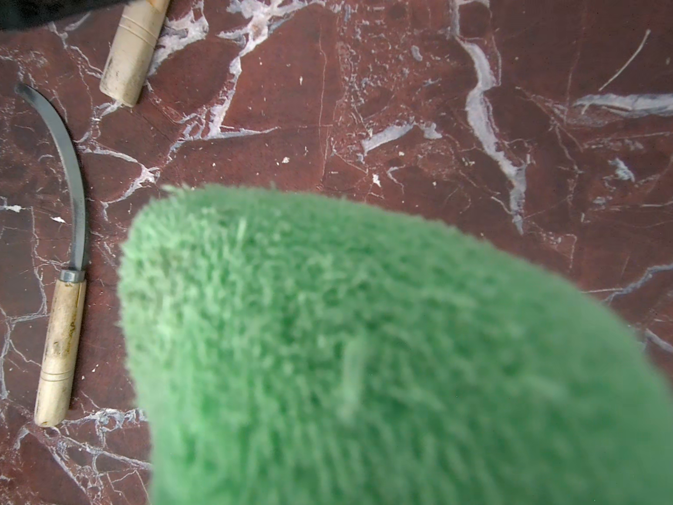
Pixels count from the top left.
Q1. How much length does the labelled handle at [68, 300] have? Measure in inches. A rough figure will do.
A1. Approx. 5 in

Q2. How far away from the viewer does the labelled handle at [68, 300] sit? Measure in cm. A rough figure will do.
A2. Approx. 25 cm

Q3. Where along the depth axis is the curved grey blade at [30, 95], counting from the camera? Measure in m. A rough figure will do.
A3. Approx. 0.26 m

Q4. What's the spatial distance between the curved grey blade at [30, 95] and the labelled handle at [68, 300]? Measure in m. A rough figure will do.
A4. Approx. 0.17 m

